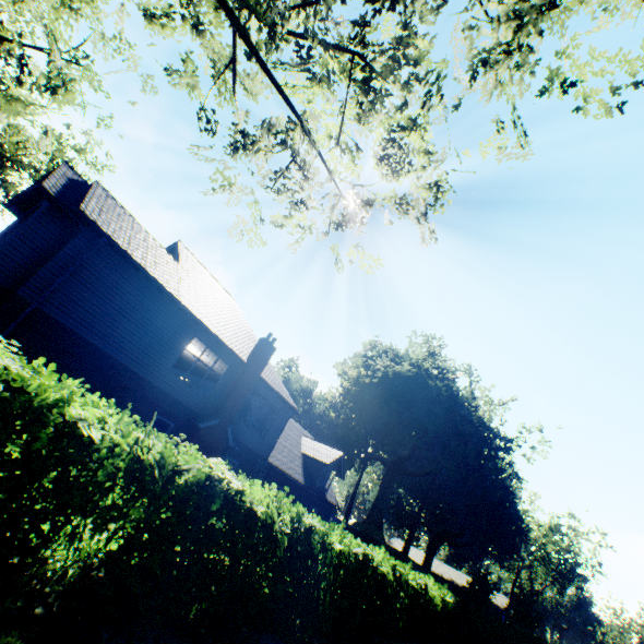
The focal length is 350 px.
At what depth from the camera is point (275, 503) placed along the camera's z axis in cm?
818

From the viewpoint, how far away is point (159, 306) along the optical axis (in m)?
15.0

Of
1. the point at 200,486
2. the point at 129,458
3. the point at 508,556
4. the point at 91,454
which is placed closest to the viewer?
the point at 91,454

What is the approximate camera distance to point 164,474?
5.42 metres

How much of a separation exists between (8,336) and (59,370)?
75.2 inches

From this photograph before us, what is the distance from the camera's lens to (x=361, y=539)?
120 ft

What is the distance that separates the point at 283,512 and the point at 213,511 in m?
2.38

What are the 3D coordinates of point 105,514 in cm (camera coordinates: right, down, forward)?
(-296, 264, 473)

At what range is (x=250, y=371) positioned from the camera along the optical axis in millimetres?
18623

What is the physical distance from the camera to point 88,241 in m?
12.6

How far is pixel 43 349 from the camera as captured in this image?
11.9 metres

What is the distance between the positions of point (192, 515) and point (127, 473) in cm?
167

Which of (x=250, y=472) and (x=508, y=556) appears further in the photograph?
(x=508, y=556)

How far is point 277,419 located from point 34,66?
1888cm

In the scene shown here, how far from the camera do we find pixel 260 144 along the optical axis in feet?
28.9

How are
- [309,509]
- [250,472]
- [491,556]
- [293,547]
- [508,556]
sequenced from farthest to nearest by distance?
[491,556] → [508,556] → [309,509] → [250,472] → [293,547]

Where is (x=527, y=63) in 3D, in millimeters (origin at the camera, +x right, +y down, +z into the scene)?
(3959, -4971, 6786)

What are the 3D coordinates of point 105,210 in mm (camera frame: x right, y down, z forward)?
(-8722, -4500, 13836)

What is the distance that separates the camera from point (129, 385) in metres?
14.3

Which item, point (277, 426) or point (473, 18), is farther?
point (277, 426)

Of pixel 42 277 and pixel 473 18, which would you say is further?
pixel 42 277

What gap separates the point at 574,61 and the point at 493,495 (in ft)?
203

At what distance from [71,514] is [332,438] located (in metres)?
56.7
